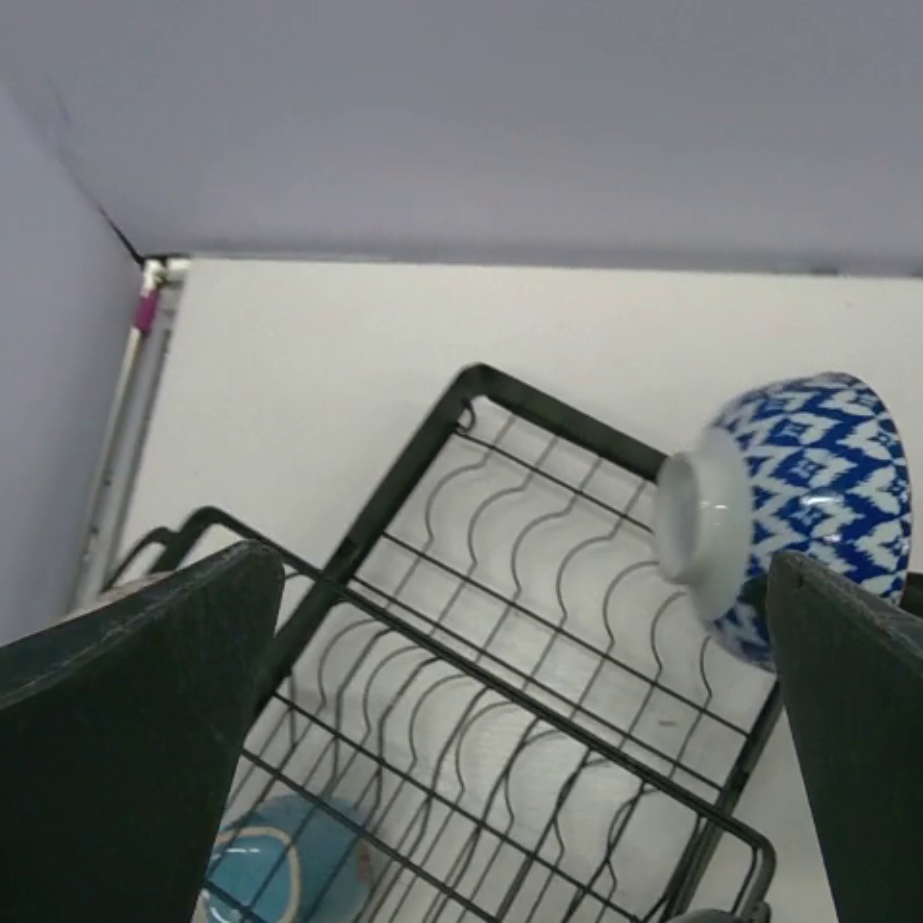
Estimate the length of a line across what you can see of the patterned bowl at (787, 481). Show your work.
True size ≈ 8.9 cm
Edges: (670, 579), (903, 451)
Size in pixels = √((903 - 670)² + (579 - 451)²) = 266 px
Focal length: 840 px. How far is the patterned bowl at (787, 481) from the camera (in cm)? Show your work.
Distance from the camera = focal length · true size / size in pixels = 840 · 8.9 / 266 = 28.1 cm
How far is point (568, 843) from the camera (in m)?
0.52
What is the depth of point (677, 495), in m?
0.30
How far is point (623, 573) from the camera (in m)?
0.56
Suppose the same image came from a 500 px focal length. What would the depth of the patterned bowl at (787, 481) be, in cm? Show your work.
Distance from the camera = focal length · true size / size in pixels = 500 · 8.9 / 266 = 16.7 cm
